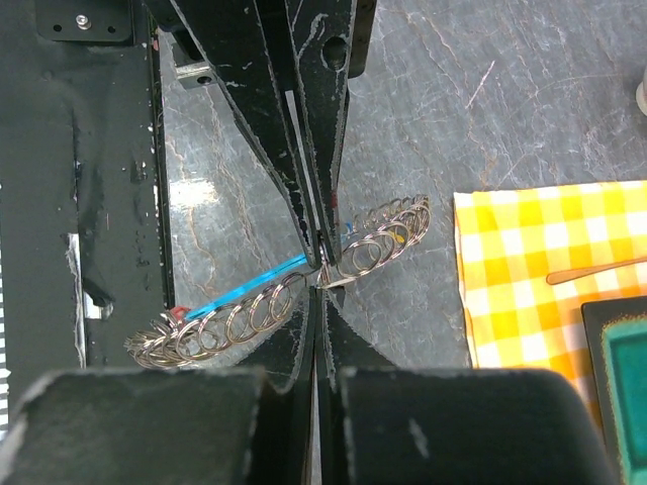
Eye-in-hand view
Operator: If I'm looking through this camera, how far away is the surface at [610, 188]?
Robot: 16.1 inches
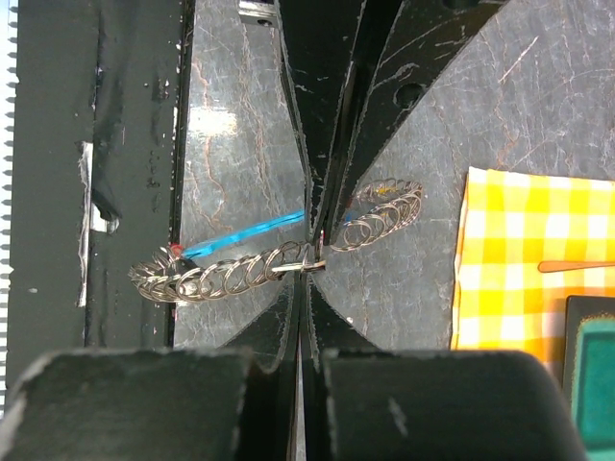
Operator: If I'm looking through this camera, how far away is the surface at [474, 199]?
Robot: 13.8 inches
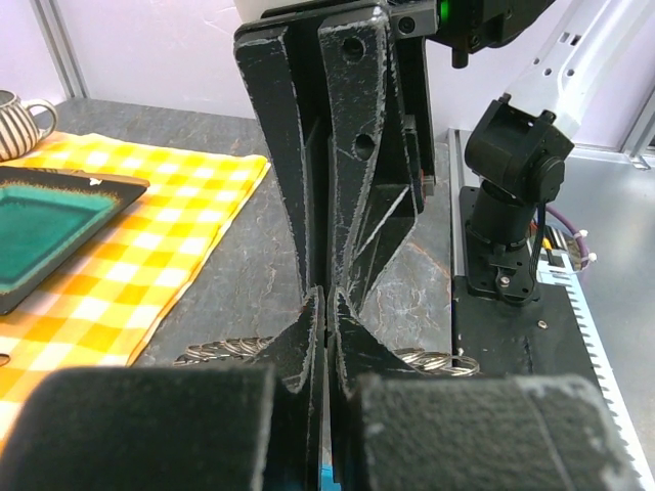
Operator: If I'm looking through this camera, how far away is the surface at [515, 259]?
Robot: 16.7 inches
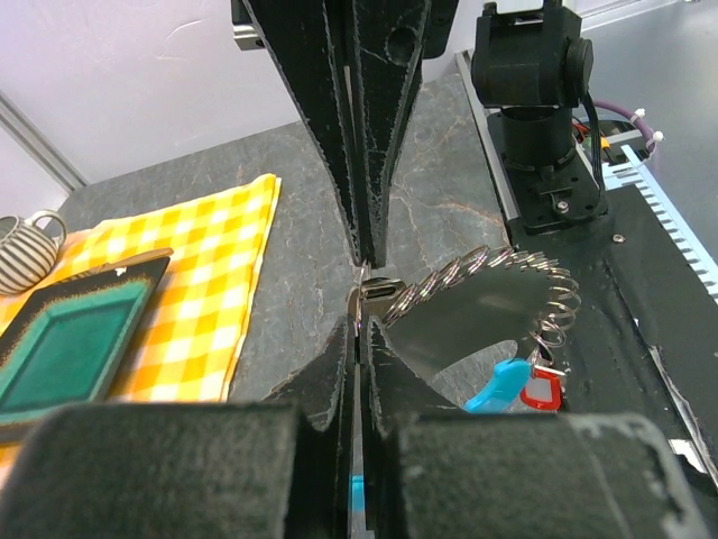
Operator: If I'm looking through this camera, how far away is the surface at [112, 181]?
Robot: 29.8 inches
